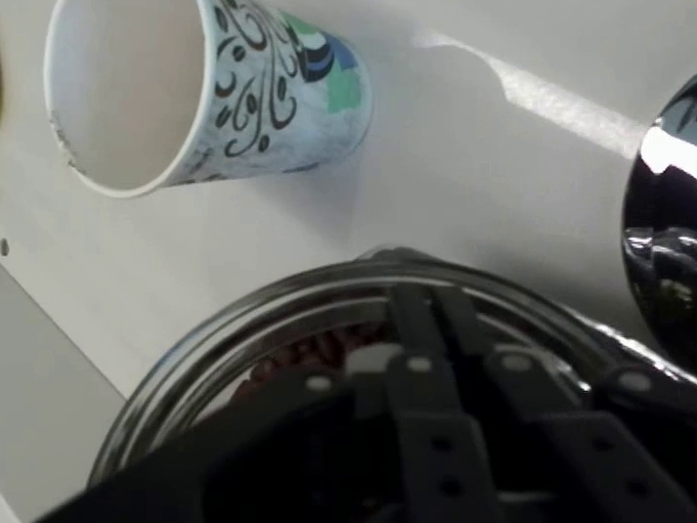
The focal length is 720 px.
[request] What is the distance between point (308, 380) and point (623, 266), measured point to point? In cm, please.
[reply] 17.9 cm
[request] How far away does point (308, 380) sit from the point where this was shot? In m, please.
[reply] 0.120 m
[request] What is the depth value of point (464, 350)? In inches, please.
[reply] 5.5 in
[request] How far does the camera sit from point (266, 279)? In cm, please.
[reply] 35.8 cm
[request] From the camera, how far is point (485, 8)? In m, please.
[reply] 0.286 m
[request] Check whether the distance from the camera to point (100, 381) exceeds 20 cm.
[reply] yes
